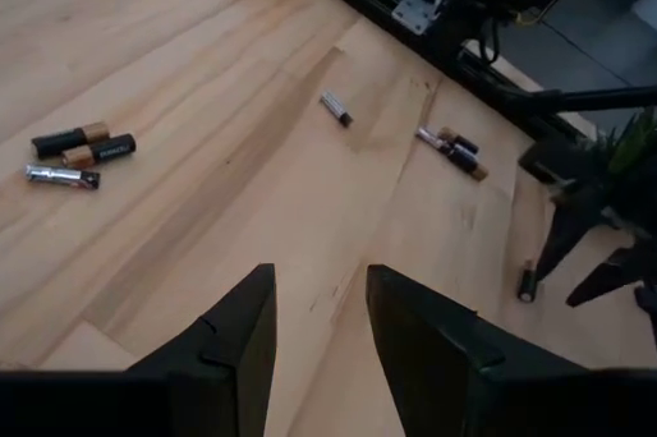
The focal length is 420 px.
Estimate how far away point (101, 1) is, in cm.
37.7
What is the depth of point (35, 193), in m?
0.258
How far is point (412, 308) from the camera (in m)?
0.078
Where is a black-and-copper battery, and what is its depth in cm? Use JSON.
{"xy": [53, 143], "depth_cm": 26.8}
